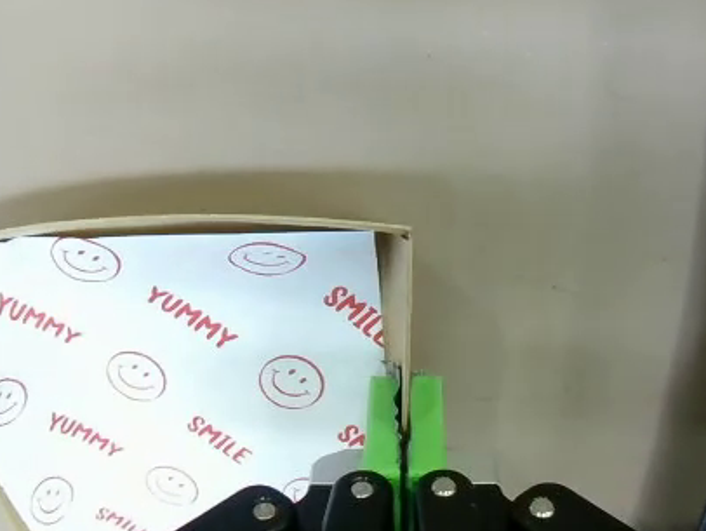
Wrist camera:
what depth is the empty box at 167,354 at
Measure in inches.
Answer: 6.0 in
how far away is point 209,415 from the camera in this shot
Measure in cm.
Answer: 15.8 cm
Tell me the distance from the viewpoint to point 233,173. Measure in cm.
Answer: 15.2 cm
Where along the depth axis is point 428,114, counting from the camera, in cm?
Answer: 14.2 cm
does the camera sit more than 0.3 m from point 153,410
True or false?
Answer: False
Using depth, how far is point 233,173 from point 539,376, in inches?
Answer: 3.8 in
